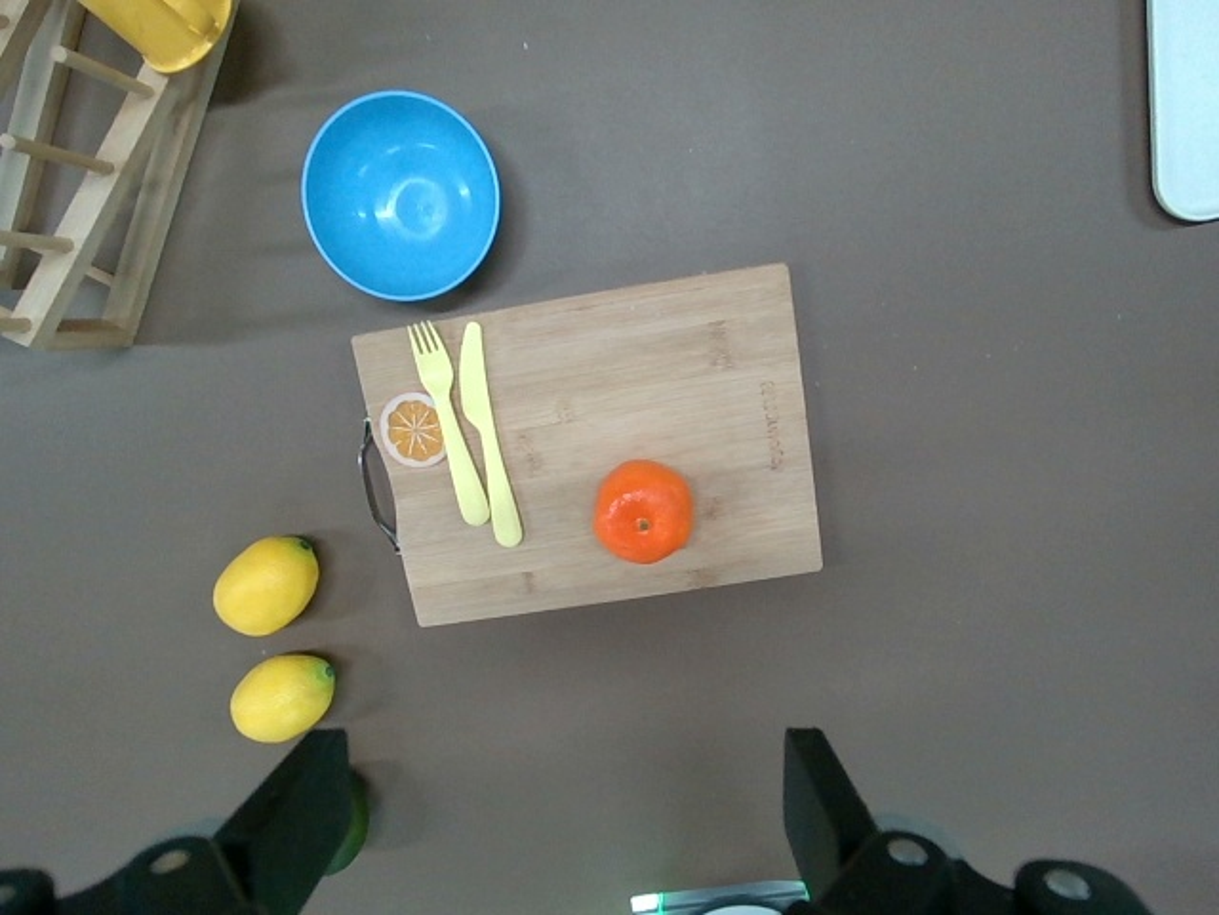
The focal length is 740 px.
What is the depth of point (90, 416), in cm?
58.1
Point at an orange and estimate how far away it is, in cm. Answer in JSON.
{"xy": [644, 504], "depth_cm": 50.9}
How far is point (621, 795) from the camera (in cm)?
63.5
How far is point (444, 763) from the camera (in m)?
0.634
